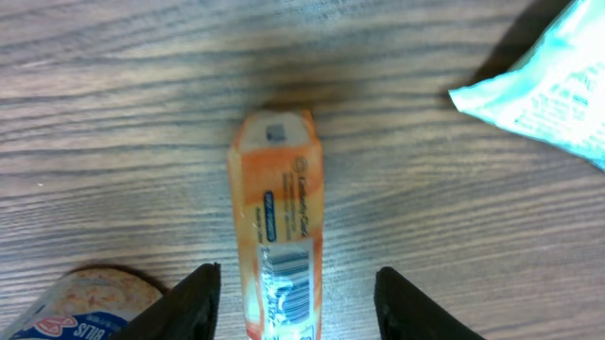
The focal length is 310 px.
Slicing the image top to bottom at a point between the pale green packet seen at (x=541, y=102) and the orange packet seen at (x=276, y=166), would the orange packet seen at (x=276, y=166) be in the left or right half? left
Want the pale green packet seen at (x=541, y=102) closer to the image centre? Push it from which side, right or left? right
